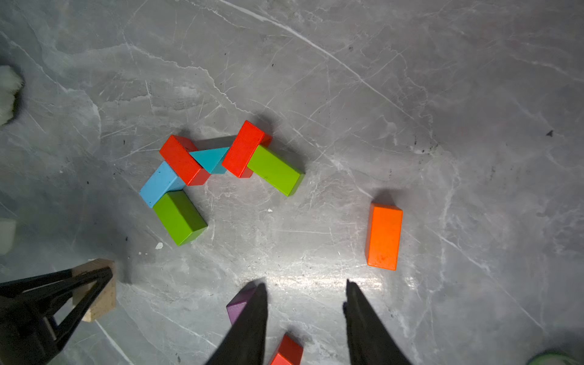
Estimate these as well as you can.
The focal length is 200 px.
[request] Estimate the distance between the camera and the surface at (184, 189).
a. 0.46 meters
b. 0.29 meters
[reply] b. 0.29 meters
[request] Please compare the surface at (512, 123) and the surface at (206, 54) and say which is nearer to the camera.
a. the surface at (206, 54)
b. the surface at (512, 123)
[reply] b. the surface at (512, 123)
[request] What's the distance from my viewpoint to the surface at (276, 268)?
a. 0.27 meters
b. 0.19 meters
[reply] a. 0.27 meters
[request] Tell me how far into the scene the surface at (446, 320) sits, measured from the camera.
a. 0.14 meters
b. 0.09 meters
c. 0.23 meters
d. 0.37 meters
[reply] c. 0.23 meters
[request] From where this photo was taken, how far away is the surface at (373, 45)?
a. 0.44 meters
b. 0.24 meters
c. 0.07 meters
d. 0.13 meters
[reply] b. 0.24 meters
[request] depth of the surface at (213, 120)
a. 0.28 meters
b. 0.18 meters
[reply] a. 0.28 meters
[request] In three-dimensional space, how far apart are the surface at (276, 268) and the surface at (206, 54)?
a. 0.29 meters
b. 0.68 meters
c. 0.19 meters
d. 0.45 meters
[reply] a. 0.29 meters
